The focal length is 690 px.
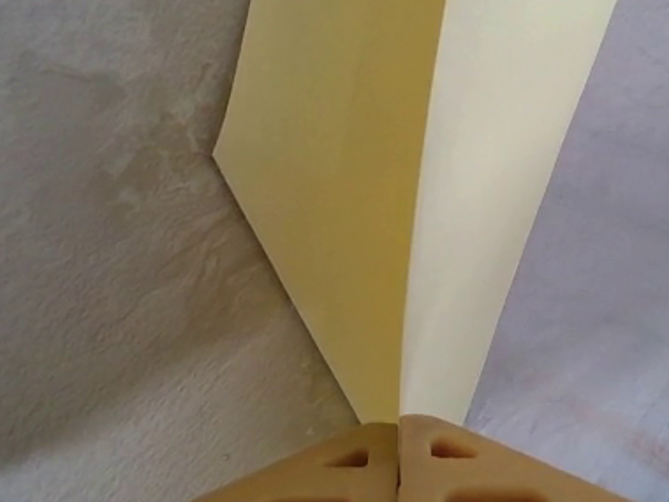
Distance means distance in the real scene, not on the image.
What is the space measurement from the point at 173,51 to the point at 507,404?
16.0cm

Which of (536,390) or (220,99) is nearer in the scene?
(220,99)

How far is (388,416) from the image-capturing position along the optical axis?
0.303 feet

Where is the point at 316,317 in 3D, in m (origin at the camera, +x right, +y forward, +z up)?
(-0.002, 0.093, -0.009)

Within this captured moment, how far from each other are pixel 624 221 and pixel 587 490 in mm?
167

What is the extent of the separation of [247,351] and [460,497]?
1.96 inches

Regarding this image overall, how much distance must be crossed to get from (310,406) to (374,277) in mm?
54

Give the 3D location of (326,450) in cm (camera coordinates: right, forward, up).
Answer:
(-0.1, 8.4, -2.3)

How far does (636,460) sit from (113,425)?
372 mm

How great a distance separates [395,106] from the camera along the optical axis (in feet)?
0.25

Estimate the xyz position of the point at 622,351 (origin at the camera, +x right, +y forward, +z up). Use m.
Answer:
(0.119, 0.279, -0.041)

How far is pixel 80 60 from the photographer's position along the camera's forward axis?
0.243 ft

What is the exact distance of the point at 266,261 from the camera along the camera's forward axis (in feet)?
0.35

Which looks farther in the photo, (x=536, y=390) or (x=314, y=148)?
(x=536, y=390)

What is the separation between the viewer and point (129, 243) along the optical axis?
3.49 inches

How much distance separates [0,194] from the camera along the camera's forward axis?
7.5 cm

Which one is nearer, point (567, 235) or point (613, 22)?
point (613, 22)

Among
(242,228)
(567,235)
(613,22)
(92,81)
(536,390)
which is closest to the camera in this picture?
(92,81)

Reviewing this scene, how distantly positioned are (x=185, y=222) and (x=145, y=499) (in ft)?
0.15

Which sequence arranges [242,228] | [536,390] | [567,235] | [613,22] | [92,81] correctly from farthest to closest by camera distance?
[536,390] → [567,235] → [613,22] → [242,228] → [92,81]

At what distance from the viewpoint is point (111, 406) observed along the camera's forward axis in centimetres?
9.8

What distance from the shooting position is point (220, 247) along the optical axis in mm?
100

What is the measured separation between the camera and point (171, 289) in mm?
97
